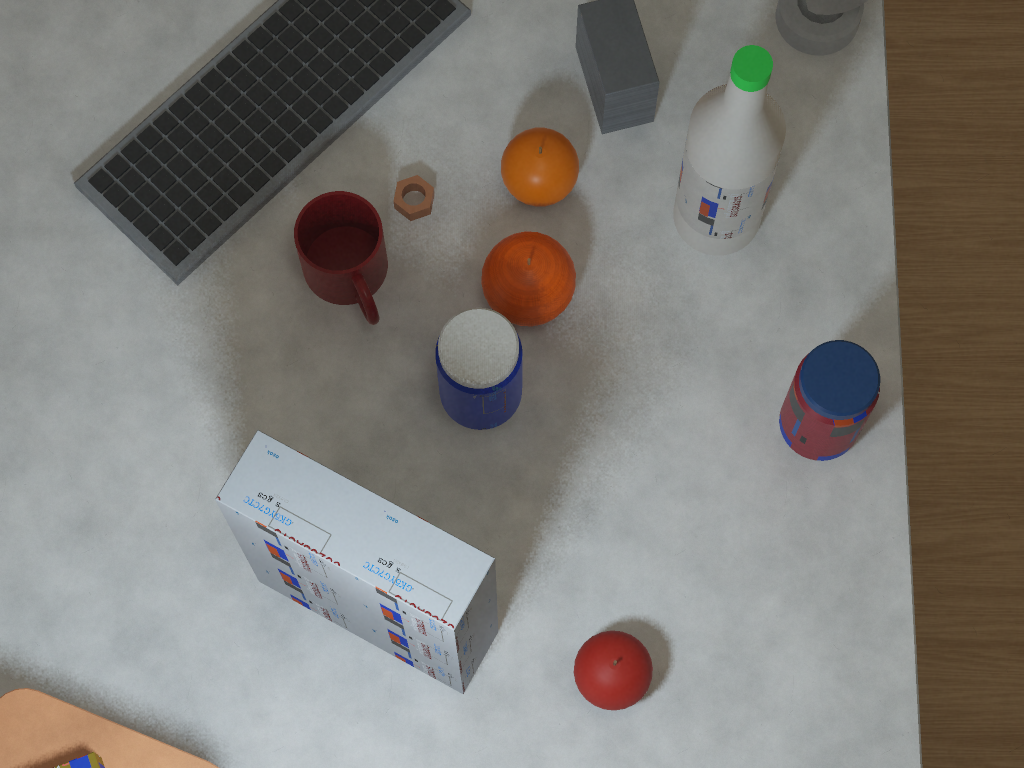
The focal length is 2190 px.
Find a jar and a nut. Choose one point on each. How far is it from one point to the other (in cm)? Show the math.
Jar: at (479, 368), depth ≈ 172.5 cm
Nut: at (409, 187), depth ≈ 189.8 cm
Gap across the image ≈ 17.0 cm
Depth gap = 189.8 - 172.5 = 17.3 cm
Straight-line distance = sqrt(gap across the image^2 + depth gap^2) = sqrt(17.0^2 + 17.3^2) = 24.3 cm
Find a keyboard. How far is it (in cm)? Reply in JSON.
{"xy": [258, 120], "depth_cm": 190.9}
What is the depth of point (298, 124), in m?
1.908
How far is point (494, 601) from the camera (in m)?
1.656
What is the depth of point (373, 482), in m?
1.830
